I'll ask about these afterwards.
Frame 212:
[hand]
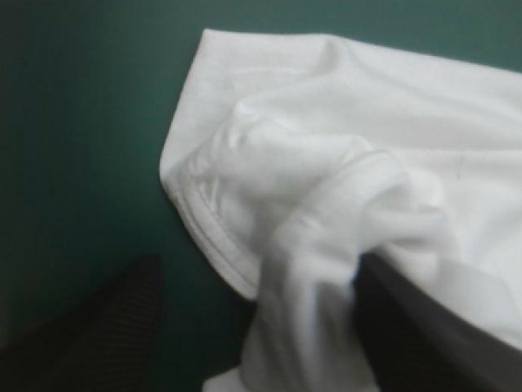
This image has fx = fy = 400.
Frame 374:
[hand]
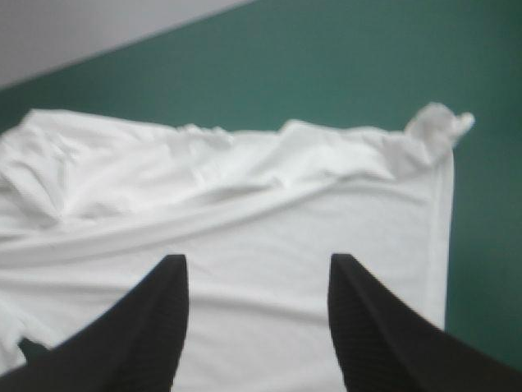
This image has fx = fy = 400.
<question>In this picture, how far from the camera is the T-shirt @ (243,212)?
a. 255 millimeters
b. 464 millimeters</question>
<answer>b</answer>
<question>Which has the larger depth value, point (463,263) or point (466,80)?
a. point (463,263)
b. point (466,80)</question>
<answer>b</answer>
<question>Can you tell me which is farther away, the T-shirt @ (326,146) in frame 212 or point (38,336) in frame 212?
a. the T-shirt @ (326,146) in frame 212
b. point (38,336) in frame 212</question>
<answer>a</answer>
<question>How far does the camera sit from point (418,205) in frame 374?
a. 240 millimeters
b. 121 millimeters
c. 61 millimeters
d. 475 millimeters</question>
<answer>d</answer>
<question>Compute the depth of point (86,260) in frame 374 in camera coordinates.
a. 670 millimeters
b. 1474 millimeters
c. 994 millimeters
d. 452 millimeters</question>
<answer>d</answer>
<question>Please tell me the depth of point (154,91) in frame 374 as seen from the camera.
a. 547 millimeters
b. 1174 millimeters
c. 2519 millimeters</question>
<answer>a</answer>
